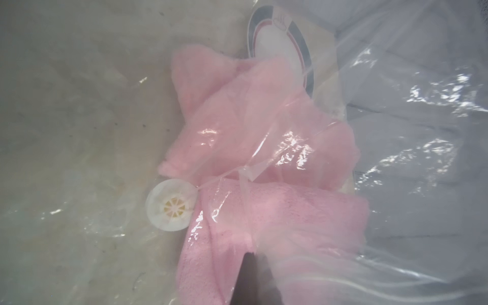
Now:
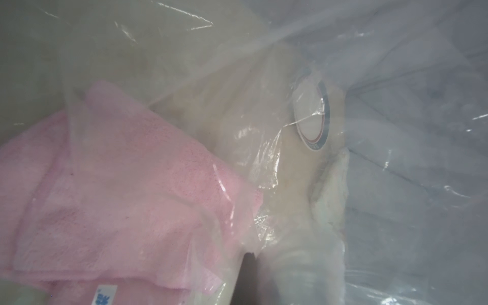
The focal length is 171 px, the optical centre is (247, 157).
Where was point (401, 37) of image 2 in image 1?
out of view
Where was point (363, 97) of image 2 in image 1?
[360, 33]
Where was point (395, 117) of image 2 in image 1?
[404, 47]
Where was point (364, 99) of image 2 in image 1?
[361, 35]
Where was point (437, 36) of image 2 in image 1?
out of view
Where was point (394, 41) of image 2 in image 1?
out of view
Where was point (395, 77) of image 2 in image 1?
out of view
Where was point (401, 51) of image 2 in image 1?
out of view
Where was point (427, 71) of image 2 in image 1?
out of view
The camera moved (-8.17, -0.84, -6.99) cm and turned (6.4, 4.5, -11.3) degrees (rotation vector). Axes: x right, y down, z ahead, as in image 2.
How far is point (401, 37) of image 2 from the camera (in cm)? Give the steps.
Match in image 1: out of view, so can't triangulate
Estimated depth ≈ 41.4 cm
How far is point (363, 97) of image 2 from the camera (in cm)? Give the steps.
Match in image 1: (360, 33)
Lens distortion: small, but non-square pixels can throw off triangulation
Estimated depth ≈ 62.1 cm
